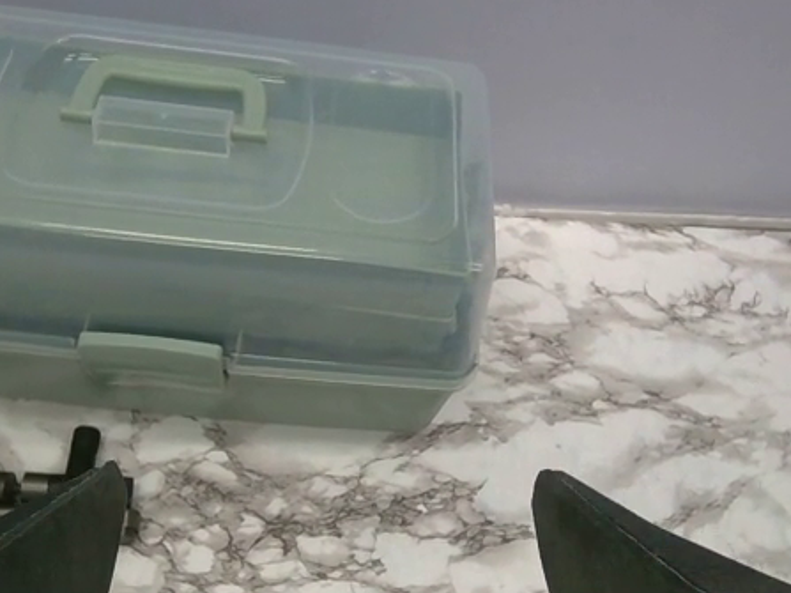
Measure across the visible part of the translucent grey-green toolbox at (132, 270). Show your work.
Real size ≈ 26.6 cm
Edges: (116, 405), (163, 27)
Apparent size = sqrt((163 - 116)^2 + (405 - 27)^2) = 381 px
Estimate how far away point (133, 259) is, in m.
0.390
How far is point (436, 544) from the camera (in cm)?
52.7
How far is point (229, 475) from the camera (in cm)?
53.6
